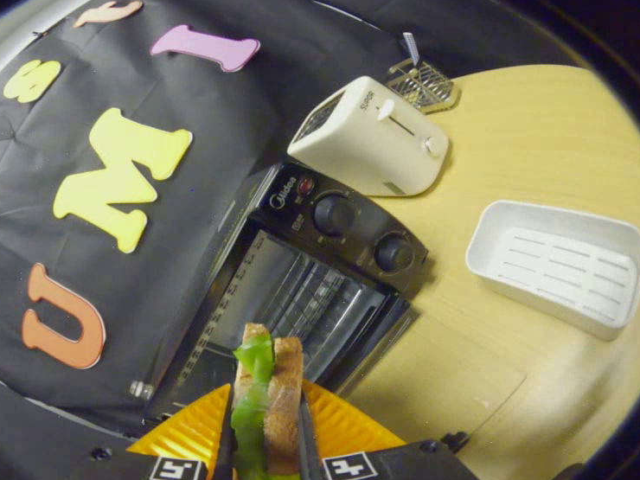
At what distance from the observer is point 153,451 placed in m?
0.05

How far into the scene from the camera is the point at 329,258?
21.5 cm

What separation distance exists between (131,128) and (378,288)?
651 mm

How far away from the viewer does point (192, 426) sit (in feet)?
0.25

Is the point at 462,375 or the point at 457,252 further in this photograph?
the point at 457,252

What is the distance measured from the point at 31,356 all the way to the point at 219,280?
91.9cm

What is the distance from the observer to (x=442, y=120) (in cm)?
39.4

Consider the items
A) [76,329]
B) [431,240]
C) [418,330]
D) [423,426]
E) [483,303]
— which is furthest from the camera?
[76,329]

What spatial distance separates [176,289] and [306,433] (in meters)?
0.59

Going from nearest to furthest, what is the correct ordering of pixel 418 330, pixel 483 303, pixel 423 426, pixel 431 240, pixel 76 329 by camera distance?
pixel 423 426 < pixel 483 303 < pixel 418 330 < pixel 431 240 < pixel 76 329

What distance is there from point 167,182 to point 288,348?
22.09 inches

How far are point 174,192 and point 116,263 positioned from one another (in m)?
0.24

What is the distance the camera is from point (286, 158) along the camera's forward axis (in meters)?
0.60

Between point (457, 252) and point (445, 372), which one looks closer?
point (445, 372)

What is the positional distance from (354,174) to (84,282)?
67.2 centimetres

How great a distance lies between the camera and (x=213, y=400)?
3.99 inches

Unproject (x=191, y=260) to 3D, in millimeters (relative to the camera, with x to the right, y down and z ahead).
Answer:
(-288, 49, 574)

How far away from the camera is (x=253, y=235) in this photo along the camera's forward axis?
18.4cm

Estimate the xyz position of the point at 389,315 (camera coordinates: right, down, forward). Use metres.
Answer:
(0.072, 0.080, 0.258)

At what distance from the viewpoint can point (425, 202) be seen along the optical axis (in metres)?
0.36

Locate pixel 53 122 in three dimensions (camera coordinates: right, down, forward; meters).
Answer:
(-0.661, -0.415, 0.403)

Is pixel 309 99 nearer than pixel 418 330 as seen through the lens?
No

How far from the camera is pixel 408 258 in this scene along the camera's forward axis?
234mm
